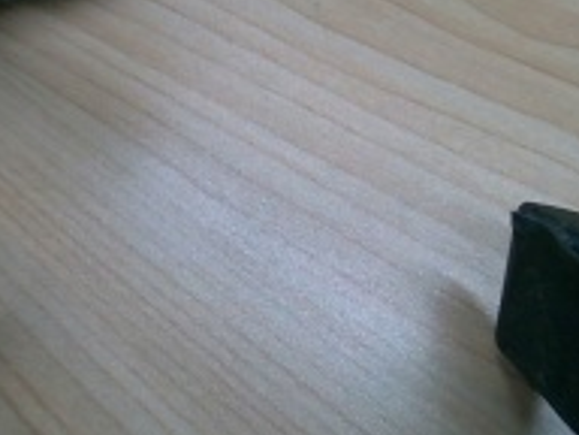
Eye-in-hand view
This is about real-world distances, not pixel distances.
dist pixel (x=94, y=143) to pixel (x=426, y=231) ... 5.9 centimeters.
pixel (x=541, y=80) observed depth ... 13.6 centimeters.
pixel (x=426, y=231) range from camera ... 11.6 centimeters.
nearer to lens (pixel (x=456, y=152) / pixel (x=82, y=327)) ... Pixel (x=82, y=327).
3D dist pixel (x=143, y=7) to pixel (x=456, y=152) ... 6.7 centimeters.
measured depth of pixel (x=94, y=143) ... 11.3 centimeters.
